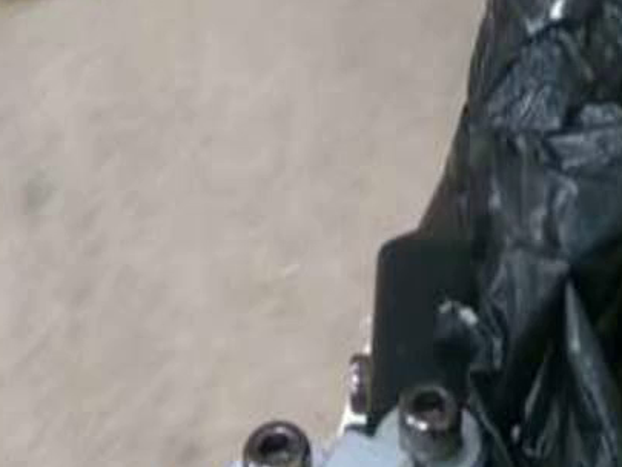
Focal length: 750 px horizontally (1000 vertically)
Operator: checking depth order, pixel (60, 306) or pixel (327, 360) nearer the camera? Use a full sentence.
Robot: Between pixel (327, 360) and pixel (60, 306), the nearer to the camera turns out to be pixel (327, 360).
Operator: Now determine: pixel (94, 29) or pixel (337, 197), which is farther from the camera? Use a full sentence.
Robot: Measured from the camera, the farther of pixel (94, 29) and pixel (337, 197) is pixel (94, 29).
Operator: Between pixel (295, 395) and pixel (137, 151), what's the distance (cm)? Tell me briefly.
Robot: The distance of pixel (295, 395) from pixel (137, 151) is about 21.6 centimetres.
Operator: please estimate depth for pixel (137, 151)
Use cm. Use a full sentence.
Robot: From the viewpoint of this photo, pixel (137, 151) is 59.8 centimetres away.
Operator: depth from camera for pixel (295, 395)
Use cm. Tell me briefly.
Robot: The distance from the camera to pixel (295, 395) is 47.0 centimetres.
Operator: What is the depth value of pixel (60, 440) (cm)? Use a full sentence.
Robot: Seen from the camera, pixel (60, 440) lies at a depth of 50.4 centimetres.
